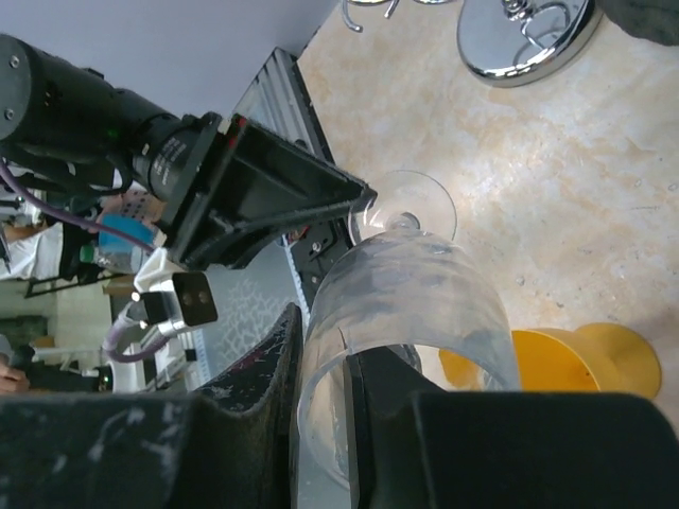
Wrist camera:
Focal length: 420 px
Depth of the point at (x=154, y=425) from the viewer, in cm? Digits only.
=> 3.2
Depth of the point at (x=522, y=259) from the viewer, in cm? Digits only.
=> 41.3
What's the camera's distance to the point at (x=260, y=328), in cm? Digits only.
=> 73.7
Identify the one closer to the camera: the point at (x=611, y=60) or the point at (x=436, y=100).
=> point at (x=611, y=60)
